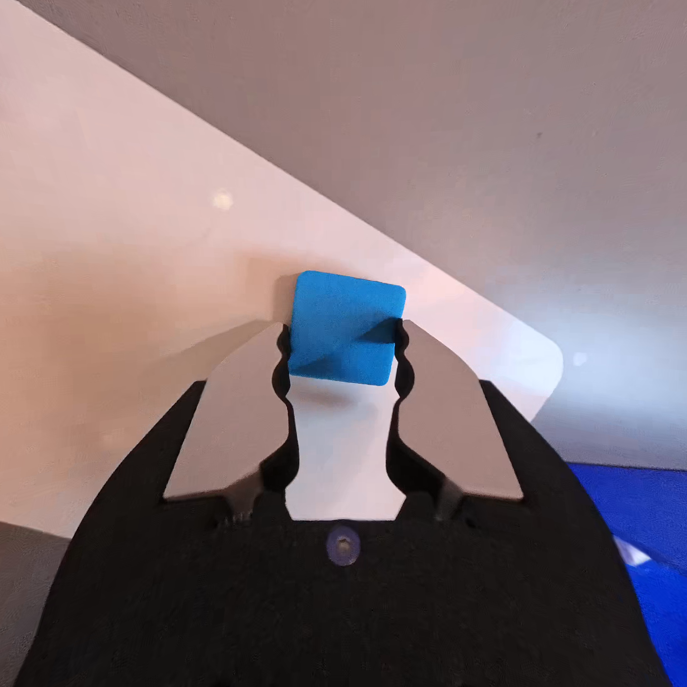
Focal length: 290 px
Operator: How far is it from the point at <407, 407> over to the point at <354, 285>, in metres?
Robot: 0.065 metres
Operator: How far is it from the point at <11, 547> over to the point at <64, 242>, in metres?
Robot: 0.176 metres
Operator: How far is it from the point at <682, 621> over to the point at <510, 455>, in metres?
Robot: 0.395 metres
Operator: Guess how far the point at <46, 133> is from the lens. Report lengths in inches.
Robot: 4.6 inches
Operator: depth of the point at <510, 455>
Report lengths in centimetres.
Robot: 6.9 centimetres
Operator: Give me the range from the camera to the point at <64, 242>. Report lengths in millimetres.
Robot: 128 millimetres
